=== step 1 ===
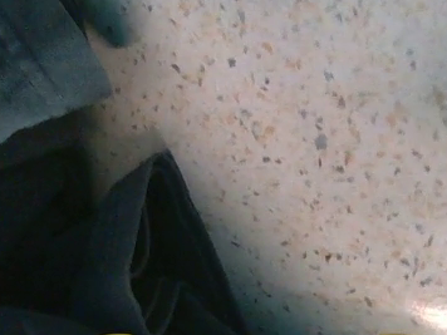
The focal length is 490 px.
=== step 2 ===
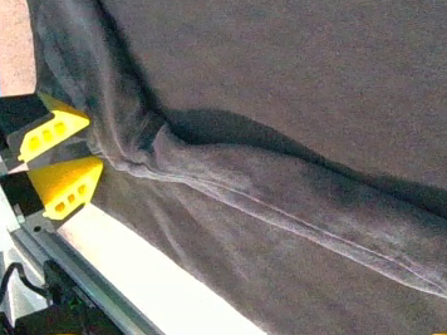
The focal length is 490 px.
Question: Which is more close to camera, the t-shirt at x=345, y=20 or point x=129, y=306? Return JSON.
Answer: {"result": "t-shirt at x=345, y=20"}

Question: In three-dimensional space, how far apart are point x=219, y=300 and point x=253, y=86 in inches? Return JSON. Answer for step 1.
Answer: {"result_in": 3.5}

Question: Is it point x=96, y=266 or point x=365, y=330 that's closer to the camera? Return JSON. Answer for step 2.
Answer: {"result": "point x=365, y=330"}

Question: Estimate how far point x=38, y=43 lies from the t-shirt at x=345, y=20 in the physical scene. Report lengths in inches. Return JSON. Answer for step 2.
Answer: {"result_in": 14.1}

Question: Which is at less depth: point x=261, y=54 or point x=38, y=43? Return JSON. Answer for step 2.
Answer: {"result": "point x=261, y=54"}

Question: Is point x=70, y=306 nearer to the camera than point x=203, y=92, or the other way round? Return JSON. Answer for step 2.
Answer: {"result": "point x=203, y=92"}

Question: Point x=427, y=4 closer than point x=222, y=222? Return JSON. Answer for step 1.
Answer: {"result": true}

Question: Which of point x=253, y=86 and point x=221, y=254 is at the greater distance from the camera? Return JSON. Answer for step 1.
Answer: {"result": "point x=221, y=254"}

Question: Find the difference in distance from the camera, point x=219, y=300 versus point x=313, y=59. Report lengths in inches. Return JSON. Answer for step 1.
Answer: {"result_in": 2.2}

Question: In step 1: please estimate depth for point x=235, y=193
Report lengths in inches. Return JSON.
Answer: {"result_in": 6.9}

